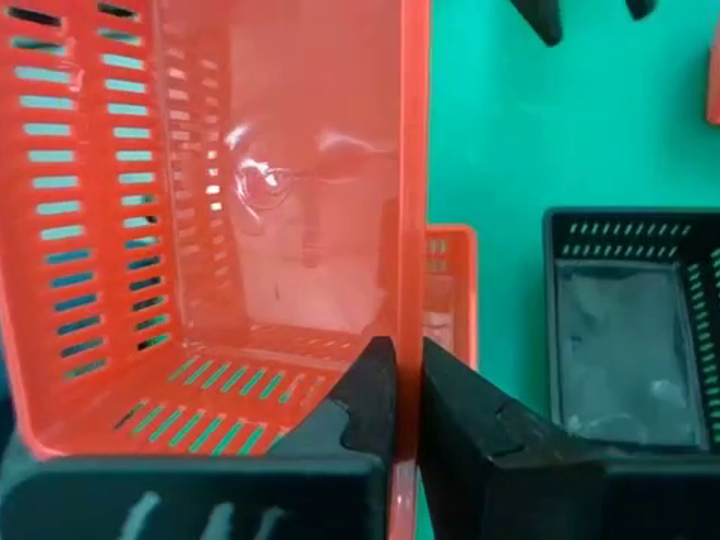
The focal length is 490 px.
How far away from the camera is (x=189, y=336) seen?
187 millimetres

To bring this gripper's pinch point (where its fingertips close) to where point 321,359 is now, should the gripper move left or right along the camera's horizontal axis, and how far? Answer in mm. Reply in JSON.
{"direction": "left", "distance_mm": 22}

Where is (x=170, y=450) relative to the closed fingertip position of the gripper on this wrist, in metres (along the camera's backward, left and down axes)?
(-0.029, 0.063, 0.033)

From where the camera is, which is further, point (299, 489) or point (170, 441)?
point (170, 441)

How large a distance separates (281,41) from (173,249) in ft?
0.279

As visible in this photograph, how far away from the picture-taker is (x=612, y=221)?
0.321m

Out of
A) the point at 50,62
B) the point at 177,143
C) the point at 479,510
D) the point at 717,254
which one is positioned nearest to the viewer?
the point at 479,510

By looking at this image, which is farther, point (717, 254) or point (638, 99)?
point (638, 99)

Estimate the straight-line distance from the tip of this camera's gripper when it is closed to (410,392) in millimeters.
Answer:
20

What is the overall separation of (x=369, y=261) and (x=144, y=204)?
0.269 ft

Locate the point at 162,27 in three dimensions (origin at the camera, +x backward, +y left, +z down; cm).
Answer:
(-16.9, 6.9, -8.5)

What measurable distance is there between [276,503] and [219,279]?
0.156 metres

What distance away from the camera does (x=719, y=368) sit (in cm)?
28.7

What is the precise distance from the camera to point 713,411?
28.9cm

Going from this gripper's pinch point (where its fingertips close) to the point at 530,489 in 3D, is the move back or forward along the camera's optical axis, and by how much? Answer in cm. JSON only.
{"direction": "back", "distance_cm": 6.1}

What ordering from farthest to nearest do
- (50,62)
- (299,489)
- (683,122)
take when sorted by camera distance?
(683,122)
(50,62)
(299,489)

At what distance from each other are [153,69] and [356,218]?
0.089 metres

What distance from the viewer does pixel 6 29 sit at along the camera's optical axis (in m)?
0.124

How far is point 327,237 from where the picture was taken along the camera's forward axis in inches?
6.59

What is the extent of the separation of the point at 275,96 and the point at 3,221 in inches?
3.51

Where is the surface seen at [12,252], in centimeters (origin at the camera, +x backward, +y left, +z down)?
(-13.0, 9.5, -0.5)

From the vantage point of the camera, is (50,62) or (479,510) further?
(50,62)

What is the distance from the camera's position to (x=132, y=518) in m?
0.035

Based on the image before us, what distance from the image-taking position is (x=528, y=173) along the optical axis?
0.390 meters

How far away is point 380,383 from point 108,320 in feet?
0.389

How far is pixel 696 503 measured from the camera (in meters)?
0.035

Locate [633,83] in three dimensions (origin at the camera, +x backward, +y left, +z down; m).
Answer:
(-0.405, -0.227, -0.155)
